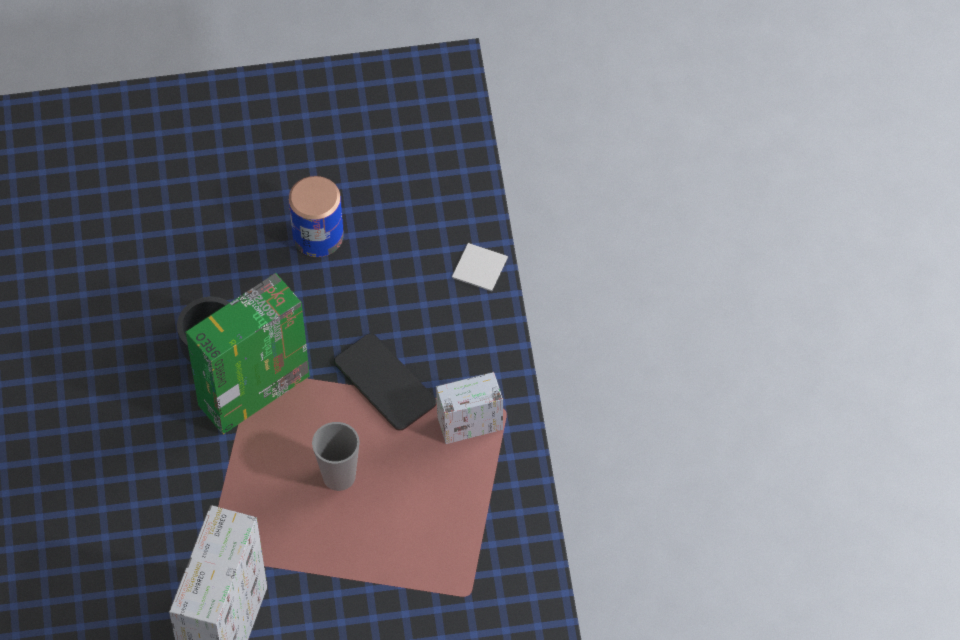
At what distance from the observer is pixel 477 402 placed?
4563 mm

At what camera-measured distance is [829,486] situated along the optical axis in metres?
5.290

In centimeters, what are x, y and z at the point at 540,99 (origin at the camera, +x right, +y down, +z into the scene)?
(10.5, -38.2, 568.4)

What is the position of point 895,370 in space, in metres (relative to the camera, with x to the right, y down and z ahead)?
(0.683, 0.083, 5.399)

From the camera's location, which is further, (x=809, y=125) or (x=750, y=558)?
(x=809, y=125)

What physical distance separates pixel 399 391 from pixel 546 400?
0.748m

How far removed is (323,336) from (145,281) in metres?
0.278

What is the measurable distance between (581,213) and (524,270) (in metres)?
0.149

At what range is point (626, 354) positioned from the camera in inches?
213.40

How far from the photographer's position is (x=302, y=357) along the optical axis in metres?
4.631

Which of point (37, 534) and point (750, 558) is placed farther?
point (750, 558)

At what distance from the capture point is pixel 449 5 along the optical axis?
18.994 ft

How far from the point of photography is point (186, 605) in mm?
4272

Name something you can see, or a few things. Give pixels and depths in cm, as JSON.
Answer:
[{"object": "can", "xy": [316, 216], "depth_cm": 469.8}, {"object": "tile", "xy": [479, 267], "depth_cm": 477.4}]

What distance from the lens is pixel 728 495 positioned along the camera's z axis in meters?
5.284

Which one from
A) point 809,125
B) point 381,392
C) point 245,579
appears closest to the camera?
point 245,579

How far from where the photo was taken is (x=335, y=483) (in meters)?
4.569

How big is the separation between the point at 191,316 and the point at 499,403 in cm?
47.8
